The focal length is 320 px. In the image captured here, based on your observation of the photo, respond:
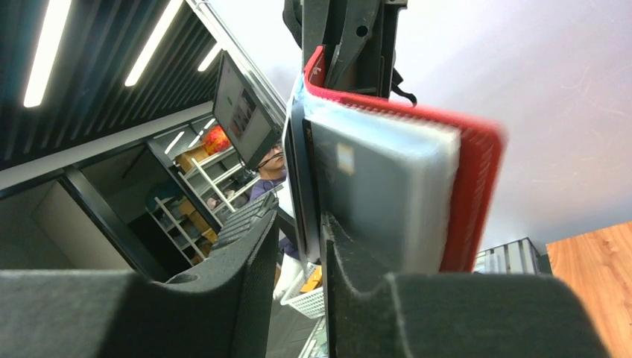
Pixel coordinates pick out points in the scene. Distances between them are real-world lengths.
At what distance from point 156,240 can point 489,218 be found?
441.9cm

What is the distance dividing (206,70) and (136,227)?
2281 mm

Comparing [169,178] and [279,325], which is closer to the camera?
[279,325]

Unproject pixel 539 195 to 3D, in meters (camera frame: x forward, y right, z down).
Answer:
(0.625, 0.445, 0.037)

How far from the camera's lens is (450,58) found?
0.593 metres

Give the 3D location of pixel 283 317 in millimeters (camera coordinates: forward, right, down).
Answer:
(3245, -300, 1423)

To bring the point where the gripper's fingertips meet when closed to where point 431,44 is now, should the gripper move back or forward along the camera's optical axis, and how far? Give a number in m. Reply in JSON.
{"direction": "forward", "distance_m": 0.448}

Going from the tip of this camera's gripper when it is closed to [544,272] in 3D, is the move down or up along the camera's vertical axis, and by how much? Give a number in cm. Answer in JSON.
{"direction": "down", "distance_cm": 15.6}

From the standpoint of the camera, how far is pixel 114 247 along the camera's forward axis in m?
3.732

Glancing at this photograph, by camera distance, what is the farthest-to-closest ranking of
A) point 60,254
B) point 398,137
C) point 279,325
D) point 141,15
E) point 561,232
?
point 60,254 → point 279,325 → point 141,15 → point 561,232 → point 398,137

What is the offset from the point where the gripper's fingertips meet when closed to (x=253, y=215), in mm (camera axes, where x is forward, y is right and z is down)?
(583, -131, 69)

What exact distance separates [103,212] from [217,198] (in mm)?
1380

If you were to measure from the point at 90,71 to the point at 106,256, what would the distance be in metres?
2.165

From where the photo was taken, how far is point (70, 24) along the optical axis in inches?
92.15

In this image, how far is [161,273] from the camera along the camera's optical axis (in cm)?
396.4

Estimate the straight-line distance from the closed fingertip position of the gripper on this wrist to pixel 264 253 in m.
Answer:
0.043

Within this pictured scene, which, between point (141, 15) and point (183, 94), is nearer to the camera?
point (141, 15)

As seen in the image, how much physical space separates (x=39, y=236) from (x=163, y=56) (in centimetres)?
272.5

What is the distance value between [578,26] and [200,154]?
4.610 metres

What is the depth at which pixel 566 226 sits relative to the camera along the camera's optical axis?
0.624 m

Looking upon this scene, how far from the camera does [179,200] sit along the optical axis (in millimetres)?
4524

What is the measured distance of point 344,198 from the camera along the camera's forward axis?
14.5 cm

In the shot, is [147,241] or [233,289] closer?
[233,289]

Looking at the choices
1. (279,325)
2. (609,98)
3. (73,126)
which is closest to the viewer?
(609,98)

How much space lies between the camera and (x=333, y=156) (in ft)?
0.463

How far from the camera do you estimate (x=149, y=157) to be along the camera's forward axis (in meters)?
4.542

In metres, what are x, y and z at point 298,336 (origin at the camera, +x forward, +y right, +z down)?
(2.706, -0.124, 1.352)
